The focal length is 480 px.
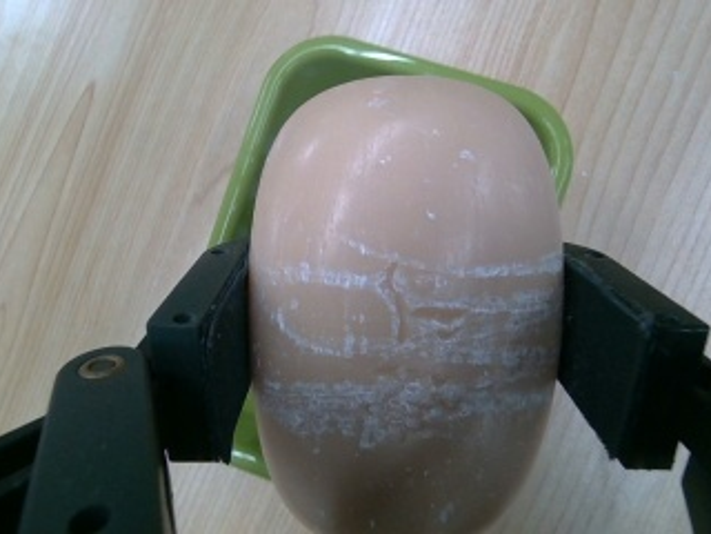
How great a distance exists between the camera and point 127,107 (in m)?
0.17

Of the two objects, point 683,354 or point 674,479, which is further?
point 674,479

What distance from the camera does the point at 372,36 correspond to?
17.0 cm

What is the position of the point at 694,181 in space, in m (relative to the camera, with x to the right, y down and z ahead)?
(0.114, -0.029, 0.162)

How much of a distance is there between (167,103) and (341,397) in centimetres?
14.6

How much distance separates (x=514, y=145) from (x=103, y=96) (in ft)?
0.53

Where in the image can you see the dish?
(323,78)

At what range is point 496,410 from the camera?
7.2cm

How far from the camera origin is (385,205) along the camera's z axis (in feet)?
0.22

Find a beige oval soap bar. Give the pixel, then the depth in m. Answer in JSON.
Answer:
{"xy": [405, 299], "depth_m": 0.067}

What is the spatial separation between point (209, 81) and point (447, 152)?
0.13 metres

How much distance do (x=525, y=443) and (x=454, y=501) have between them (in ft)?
0.05

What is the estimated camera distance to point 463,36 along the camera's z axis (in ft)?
0.55

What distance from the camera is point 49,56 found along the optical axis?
177 millimetres

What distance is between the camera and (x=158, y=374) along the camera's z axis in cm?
6.6

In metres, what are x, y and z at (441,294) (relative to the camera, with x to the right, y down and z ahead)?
(0.012, 0.004, 0.067)

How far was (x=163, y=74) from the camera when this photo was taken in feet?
0.57

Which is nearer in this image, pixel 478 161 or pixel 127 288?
pixel 478 161
